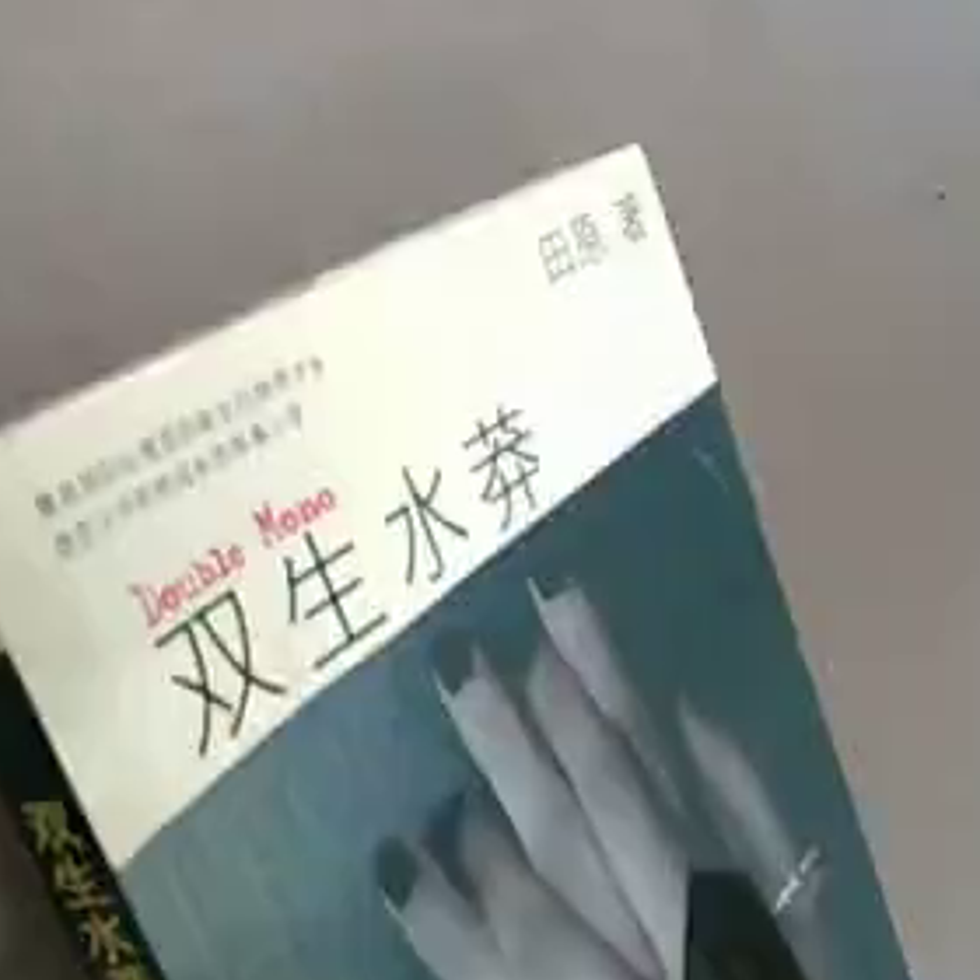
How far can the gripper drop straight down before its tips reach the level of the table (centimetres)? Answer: 5.0
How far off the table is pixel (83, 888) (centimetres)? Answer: 3.5
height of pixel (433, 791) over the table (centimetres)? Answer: 2.8
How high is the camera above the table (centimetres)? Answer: 18.1
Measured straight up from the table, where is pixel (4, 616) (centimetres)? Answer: 3.9
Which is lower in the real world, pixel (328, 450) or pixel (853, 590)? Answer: pixel (853, 590)
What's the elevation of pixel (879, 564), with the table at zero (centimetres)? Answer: 0.0
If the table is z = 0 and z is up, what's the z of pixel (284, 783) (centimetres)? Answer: 3.3
